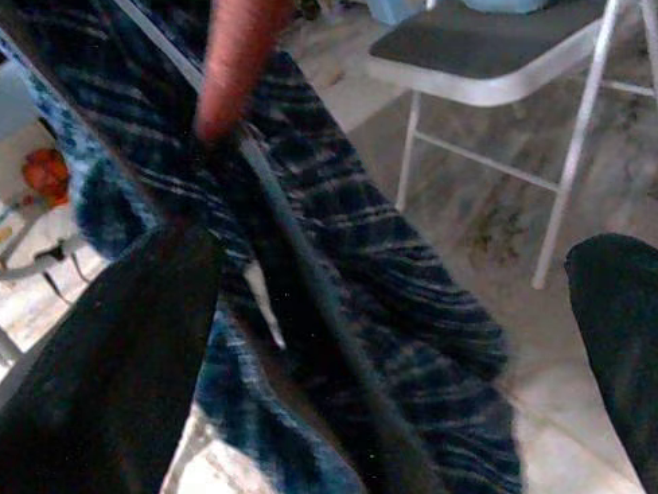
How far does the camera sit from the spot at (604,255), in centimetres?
9.0 centimetres
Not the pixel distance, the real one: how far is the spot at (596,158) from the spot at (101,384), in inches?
46.2 inches
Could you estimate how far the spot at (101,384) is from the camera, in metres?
0.064 metres
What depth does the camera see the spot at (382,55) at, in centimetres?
88.5 centimetres
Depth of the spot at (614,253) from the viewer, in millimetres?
88 millimetres
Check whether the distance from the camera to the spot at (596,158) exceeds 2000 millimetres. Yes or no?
No
